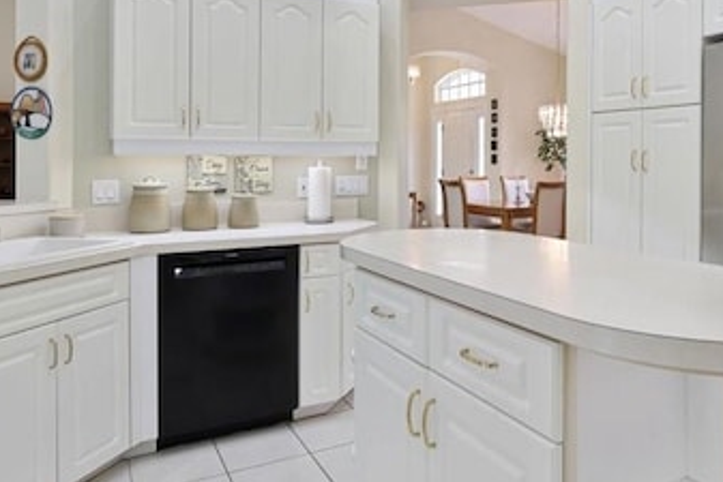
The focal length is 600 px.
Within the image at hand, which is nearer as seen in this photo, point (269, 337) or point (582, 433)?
point (582, 433)

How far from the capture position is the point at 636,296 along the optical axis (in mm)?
1000

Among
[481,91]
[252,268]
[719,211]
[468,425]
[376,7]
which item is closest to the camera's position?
[468,425]

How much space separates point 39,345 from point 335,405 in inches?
58.5

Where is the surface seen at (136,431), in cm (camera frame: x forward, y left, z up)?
(263, 90, -77)

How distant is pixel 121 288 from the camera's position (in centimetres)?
254

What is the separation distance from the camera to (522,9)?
7500 millimetres

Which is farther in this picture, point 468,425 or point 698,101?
point 698,101

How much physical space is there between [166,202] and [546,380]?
255 cm

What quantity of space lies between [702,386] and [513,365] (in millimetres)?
344

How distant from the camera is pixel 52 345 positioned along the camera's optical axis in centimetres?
223

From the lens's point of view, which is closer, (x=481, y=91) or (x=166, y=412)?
(x=166, y=412)

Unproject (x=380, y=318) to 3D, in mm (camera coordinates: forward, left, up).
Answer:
(1488, -54, -185)

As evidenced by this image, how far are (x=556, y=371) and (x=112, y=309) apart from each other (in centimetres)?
203

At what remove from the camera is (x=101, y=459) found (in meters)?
2.46

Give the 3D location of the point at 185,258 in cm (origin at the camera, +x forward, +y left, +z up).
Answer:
(267, 73, -6)

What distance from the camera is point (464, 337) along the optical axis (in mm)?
1147

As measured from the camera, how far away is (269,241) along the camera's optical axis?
2.81m

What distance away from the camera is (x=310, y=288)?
9.62ft

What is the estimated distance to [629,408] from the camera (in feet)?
3.22

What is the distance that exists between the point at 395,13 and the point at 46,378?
98.9 inches

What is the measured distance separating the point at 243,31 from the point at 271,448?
2012 millimetres

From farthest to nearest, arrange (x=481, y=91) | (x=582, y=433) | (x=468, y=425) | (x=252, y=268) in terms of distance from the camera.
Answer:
1. (x=481, y=91)
2. (x=252, y=268)
3. (x=468, y=425)
4. (x=582, y=433)
